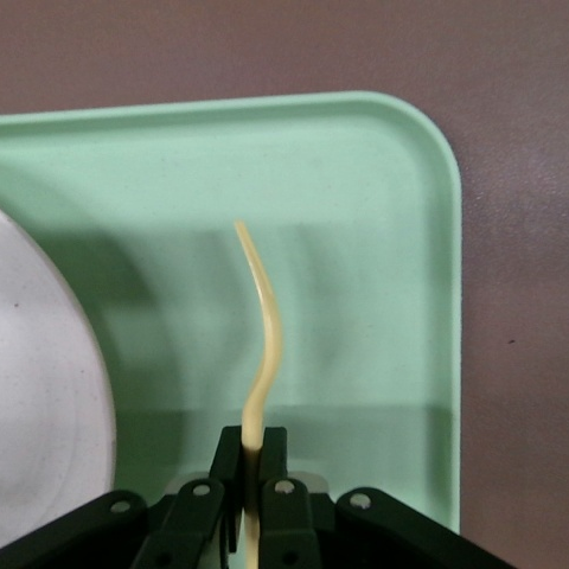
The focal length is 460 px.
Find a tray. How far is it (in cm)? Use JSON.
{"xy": [341, 180], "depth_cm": 16.1}
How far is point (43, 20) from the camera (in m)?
0.165
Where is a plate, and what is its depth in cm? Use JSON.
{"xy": [10, 411], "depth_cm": 17.7}
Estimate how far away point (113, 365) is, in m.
0.174
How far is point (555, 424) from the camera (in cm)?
16.9
